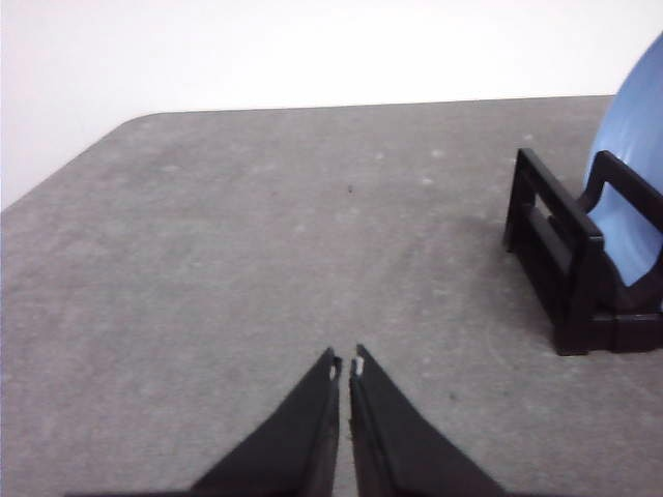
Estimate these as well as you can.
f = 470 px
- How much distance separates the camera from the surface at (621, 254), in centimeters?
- I'd say 31.1 cm.
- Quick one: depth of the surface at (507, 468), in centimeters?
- Maybe 21.7 cm.
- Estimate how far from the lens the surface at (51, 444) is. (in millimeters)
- Maybe 243 mm.
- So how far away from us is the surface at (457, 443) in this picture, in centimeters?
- 23.0 cm from the camera.
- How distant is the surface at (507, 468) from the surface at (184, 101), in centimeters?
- My estimate is 67.3 cm.
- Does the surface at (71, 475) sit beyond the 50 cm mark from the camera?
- No.
